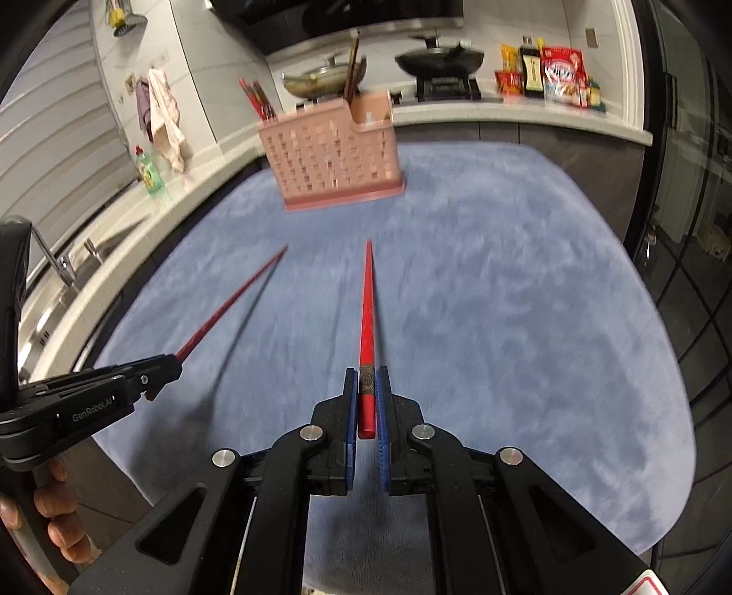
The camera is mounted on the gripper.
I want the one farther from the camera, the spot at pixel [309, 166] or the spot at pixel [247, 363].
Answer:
the spot at pixel [309, 166]
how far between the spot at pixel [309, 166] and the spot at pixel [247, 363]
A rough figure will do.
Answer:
274mm
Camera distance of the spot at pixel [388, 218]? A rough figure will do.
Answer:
333mm
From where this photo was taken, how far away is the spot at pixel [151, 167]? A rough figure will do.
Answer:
771mm
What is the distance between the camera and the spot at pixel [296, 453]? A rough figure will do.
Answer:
66mm
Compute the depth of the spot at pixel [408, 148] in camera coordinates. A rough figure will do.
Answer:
525mm
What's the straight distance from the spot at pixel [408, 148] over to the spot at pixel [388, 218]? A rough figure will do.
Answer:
301mm
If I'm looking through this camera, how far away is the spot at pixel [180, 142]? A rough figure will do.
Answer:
681mm
